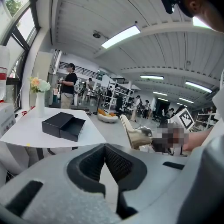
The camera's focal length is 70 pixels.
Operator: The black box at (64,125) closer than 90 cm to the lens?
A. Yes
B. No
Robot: A
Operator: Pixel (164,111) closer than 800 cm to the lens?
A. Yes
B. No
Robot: A
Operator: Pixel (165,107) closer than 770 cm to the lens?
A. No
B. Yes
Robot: B
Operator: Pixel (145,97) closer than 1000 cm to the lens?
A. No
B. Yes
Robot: B
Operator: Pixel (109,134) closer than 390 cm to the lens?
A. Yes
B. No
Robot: A
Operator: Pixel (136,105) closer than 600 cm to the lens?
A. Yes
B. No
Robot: A
